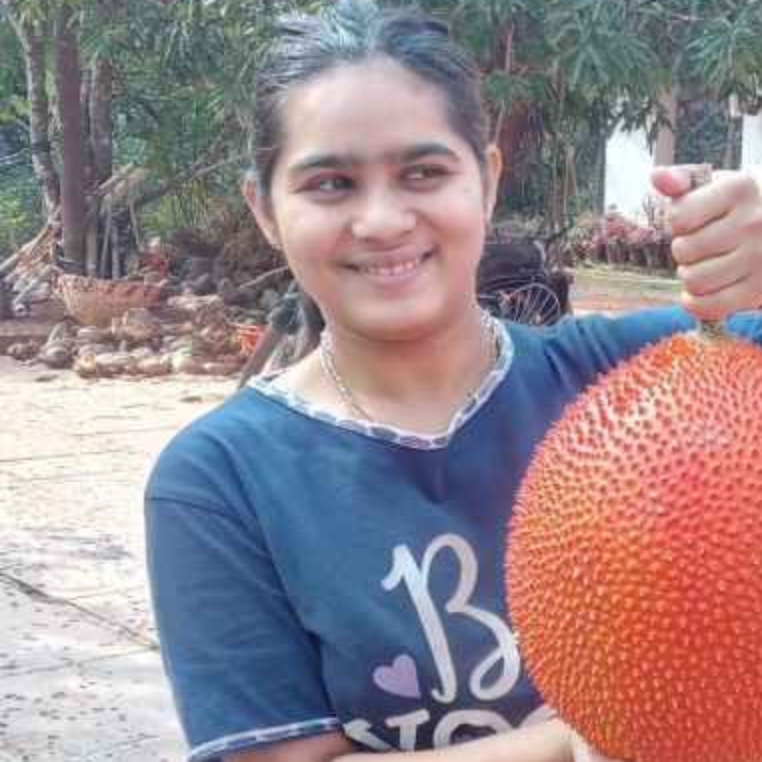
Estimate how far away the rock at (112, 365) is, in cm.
885.9
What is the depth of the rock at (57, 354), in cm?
912.5
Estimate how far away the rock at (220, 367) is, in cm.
893.8
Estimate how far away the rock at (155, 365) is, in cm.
885.2
